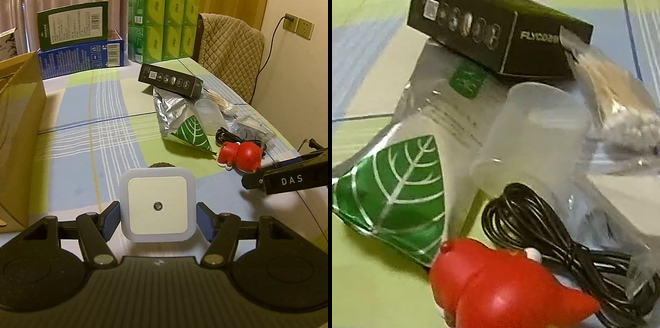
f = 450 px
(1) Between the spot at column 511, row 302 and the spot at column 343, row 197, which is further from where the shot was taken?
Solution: spot at column 343, row 197
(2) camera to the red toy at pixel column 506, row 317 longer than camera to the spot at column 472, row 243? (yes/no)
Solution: no
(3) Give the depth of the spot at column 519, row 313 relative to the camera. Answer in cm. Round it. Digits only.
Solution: 16
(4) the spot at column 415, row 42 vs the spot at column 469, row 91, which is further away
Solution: spot at column 415, row 42
